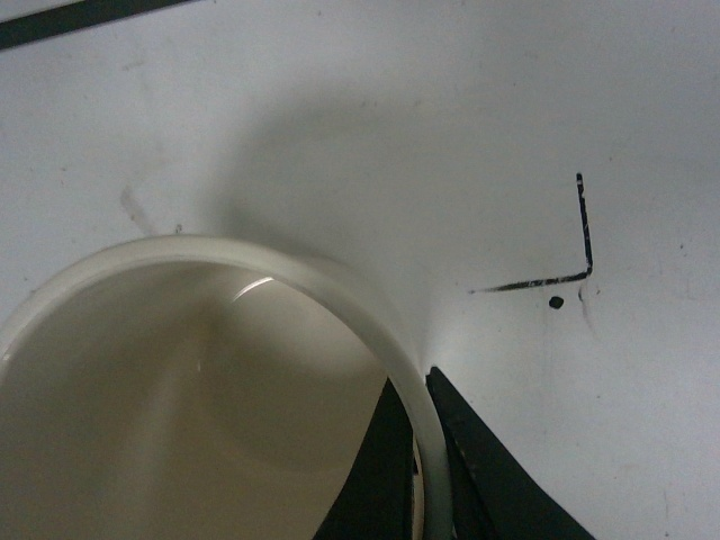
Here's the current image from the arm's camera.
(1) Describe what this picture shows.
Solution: A close view from above of a pale, round, open container on a scuffed white surface with black marks, with dark gripper fingers at the bottom edge.
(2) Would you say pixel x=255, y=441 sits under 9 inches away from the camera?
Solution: yes
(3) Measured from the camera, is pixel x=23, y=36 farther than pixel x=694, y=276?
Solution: yes
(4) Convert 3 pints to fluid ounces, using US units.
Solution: 48 US fluid ounces
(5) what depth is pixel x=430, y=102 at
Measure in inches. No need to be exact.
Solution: about 6 inches
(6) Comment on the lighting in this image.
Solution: Dim, with soft shadows
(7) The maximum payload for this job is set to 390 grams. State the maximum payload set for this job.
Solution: 390 grams
